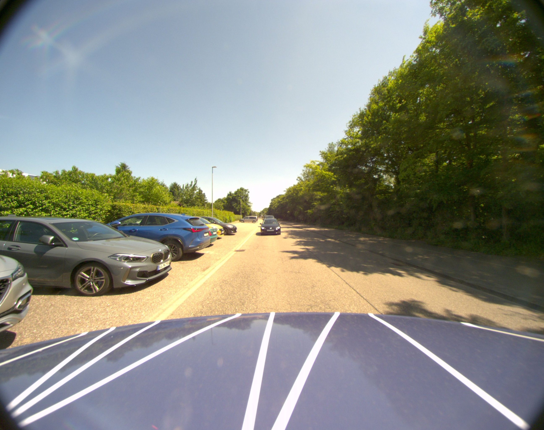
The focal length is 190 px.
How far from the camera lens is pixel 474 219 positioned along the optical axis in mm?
9999

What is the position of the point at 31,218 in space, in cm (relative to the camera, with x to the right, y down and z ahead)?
(-841, 4, 664)

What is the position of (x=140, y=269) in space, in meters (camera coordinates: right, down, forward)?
(-2.70, 1.06, 3.88)

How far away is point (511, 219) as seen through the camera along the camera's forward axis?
882cm

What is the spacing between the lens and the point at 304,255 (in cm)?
811

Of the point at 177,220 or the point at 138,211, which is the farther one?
the point at 138,211

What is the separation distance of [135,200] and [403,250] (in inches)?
653

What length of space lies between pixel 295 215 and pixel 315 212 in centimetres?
2483

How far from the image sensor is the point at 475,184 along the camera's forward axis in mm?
8352

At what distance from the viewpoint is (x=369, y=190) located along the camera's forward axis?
19934mm

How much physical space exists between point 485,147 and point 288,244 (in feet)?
32.1

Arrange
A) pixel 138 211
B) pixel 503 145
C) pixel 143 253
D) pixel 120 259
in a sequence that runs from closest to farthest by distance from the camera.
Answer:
pixel 120 259 < pixel 143 253 < pixel 503 145 < pixel 138 211

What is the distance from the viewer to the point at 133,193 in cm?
1316

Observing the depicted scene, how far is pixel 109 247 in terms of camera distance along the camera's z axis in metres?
4.34

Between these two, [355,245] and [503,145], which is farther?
[355,245]

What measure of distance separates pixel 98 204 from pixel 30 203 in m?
2.54

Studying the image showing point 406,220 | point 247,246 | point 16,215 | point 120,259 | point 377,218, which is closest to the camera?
point 120,259

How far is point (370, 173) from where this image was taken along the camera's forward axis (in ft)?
62.9

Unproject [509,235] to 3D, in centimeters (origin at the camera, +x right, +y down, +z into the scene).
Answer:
(1063, 84, 860)

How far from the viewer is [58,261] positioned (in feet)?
11.6

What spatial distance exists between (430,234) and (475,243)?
382 centimetres

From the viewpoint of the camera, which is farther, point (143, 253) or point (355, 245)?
point (355, 245)

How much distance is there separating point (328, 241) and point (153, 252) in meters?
11.7
